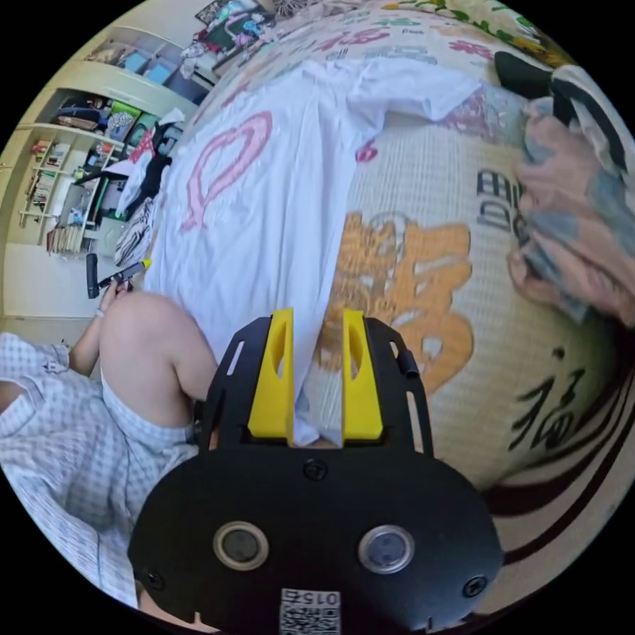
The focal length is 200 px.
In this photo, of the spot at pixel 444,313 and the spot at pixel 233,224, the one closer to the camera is the spot at pixel 444,313.
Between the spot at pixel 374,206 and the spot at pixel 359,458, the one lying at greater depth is the spot at pixel 374,206.
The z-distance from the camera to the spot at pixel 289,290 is 204 mm.
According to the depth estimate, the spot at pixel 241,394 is 69 mm from the camera.
